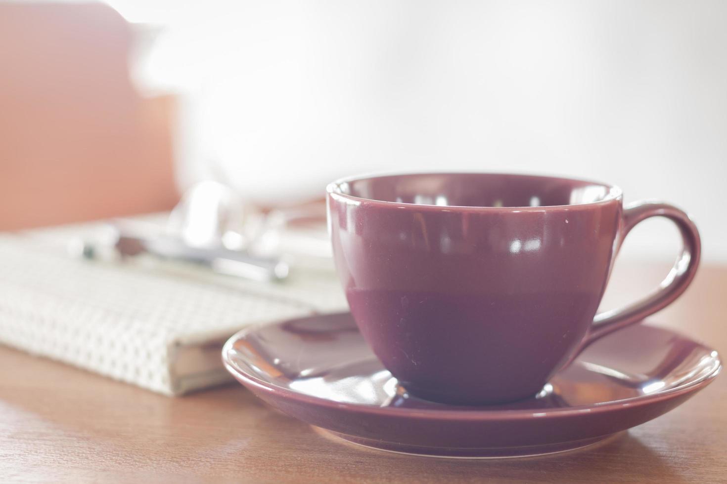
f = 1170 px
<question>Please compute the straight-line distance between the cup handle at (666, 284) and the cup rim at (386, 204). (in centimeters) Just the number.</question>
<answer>9.9</answer>
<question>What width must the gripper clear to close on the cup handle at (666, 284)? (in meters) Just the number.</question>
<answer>0.025</answer>
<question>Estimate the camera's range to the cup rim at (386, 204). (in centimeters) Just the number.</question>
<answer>33.6</answer>
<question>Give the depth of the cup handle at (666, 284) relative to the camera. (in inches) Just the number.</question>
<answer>14.6</answer>
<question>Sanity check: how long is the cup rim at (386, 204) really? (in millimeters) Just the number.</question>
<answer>90</answer>
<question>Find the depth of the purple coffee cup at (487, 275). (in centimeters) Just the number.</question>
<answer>32.9</answer>
